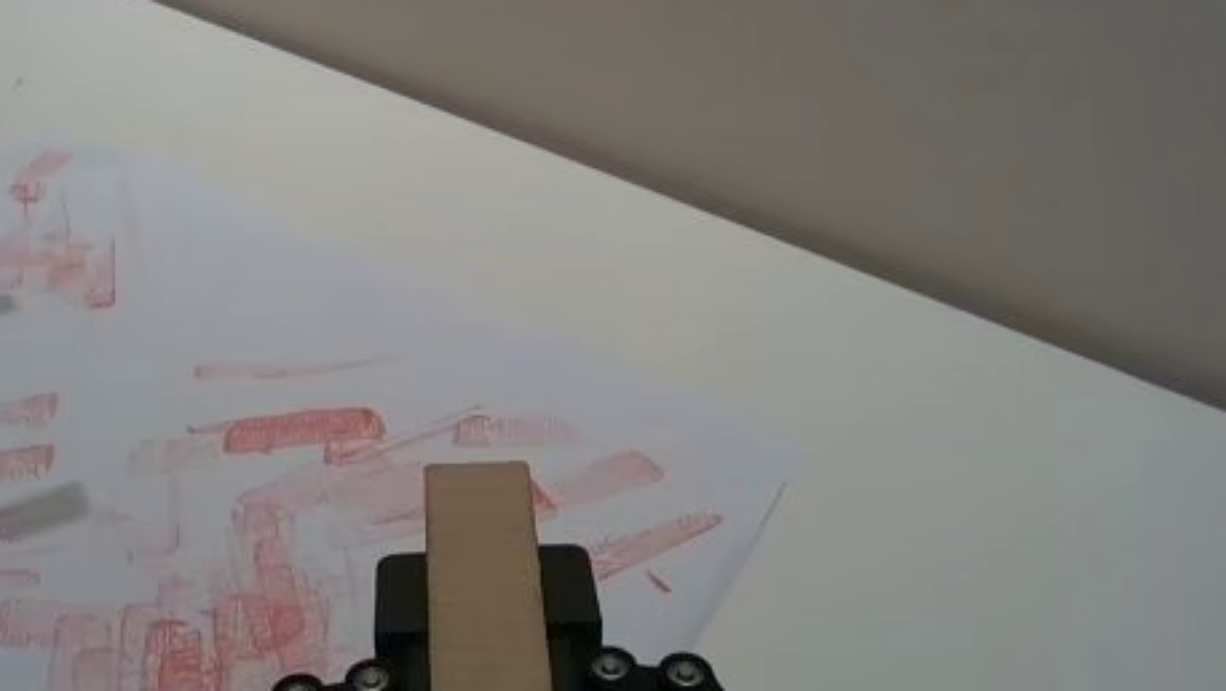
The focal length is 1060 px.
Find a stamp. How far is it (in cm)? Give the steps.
Pixel: (485, 617)
Endpoints: (426, 631), (544, 627)
Span in the image = √((544 − 426)² + (631 − 627)²) = 118 px
Real span ≈ 1.7 cm
Distance from the camera = focal length × real span / span in the image = 1060 × 1.7 / 118 = 15.3 cm
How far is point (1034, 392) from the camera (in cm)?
30.5
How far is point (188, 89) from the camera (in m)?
0.416
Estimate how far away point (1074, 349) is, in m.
0.338
